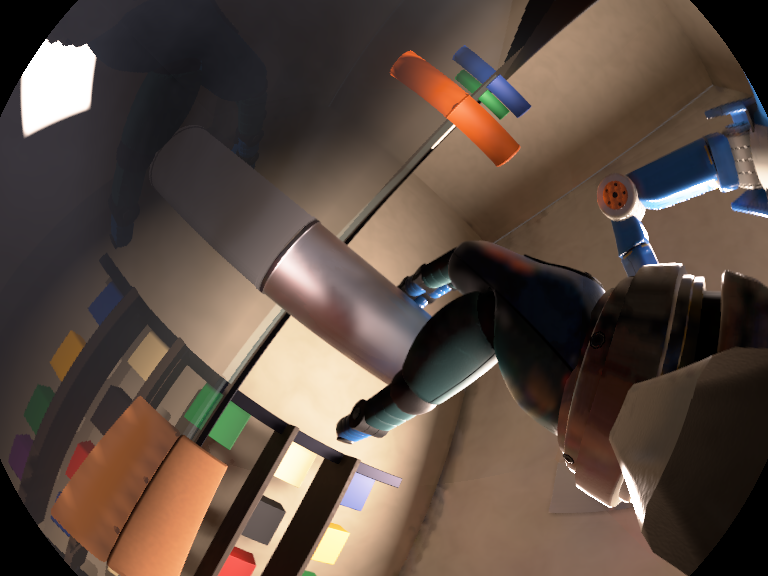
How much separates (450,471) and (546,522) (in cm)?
130.2

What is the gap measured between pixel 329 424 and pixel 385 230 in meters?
2.536

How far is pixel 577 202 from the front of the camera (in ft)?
10.765

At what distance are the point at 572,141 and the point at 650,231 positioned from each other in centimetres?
233.8

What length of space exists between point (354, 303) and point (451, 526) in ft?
9.251

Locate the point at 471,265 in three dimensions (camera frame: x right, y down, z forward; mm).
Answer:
(38, -10, 104)

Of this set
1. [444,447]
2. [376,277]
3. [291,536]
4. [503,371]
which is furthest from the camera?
[444,447]

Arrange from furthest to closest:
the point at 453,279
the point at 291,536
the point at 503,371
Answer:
the point at 291,536, the point at 453,279, the point at 503,371

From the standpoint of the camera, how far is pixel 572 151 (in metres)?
3.153

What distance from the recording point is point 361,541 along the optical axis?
4.938 feet

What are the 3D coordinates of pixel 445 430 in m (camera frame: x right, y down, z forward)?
(0.720, 1.668, 2.584)

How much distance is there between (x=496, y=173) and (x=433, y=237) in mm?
1864

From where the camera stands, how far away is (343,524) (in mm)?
1536

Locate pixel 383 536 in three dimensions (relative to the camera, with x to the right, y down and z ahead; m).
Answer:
(-0.005, 2.423, 1.621)

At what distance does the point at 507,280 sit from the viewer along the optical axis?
7.6 centimetres

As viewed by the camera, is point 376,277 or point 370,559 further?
point 370,559

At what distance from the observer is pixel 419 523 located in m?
1.855

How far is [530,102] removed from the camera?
9.656ft

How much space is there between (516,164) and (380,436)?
16.482 feet

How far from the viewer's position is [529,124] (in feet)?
10.573

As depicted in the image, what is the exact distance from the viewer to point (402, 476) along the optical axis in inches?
81.02

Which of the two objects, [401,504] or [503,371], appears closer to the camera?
[503,371]

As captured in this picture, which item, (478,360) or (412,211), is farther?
(412,211)
